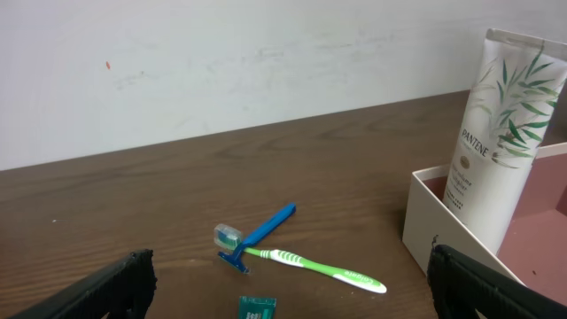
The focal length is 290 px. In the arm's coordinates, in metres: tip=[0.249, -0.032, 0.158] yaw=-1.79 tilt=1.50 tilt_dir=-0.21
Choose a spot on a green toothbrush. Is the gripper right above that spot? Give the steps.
Green toothbrush: pixel (229, 236)
Spot straight below the gripper: below the picture
Offset right in the picture ≈ -0.076 m
Offset up in the picture ≈ 0.168 m
Picture right, in the arm's axes = (cos(yaw), sin(yaw)) = (cos(-1.79), sin(-1.79)) = (-0.217, -0.976)
Picture up, in the arm's axes = (-sin(yaw), cos(yaw)) = (0.976, -0.217)
Move = offset right × picture right + offset up × picture up = -0.076 × (-0.217, -0.976) + 0.168 × (0.976, -0.217) = (0.180, 0.038) m
New position = tip + move = (0.249, -0.032) + (0.180, 0.038) = (0.429, 0.006) m
Distance to move = √(0.180² + 0.038²) = 0.184 m
Lined up (within 0.02 m)? 0.184 ≥ 0.02, so no
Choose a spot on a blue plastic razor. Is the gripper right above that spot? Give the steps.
Blue plastic razor: pixel (268, 226)
Spot straight below the gripper: below the picture
Offset right in the picture ≈ -0.034 m
Offset up in the picture ≈ 0.190 m
Picture right, in the arm's axes = (cos(yaw), sin(yaw)) = (cos(-1.79), sin(-1.79)) = (-0.217, -0.976)
Picture up, in the arm's axes = (-sin(yaw), cos(yaw)) = (0.976, -0.217)
Move = offset right × picture right + offset up × picture up = -0.034 × (-0.217, -0.976) + 0.190 × (0.976, -0.217) = (0.193, -0.008) m
New position = tip + move = (0.249, -0.032) + (0.193, -0.008) = (0.442, -0.040) m
Distance to move = √(0.193² + (-0.008)²) = 0.193 m
Lined up (within 0.02 m)? 0.193 ≥ 0.02, so no
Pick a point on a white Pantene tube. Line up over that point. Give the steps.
White Pantene tube: pixel (523, 71)
Spot straight below the gripper: below the picture
Offset right in the picture ≈ 0.145 m
Offset up in the picture ≈ 0.111 m
Picture right, in the arm's axes = (cos(yaw), sin(yaw)) = (cos(-1.79), sin(-1.79)) = (-0.217, -0.976)
Picture up, in the arm's axes = (-sin(yaw), cos(yaw)) = (0.976, -0.217)
Move = offset right × picture right + offset up × picture up = 0.145 × (-0.217, -0.976) + 0.111 × (0.976, -0.217) = (0.077, -0.166) m
New position = tip + move = (0.249, -0.032) + (0.077, -0.166) = (0.326, -0.198) m
Distance to move = √(0.077² + (-0.166)²) = 0.183 m
Lined up before the move (within 0.02 m)? 0.183 ≥ 0.02, so no
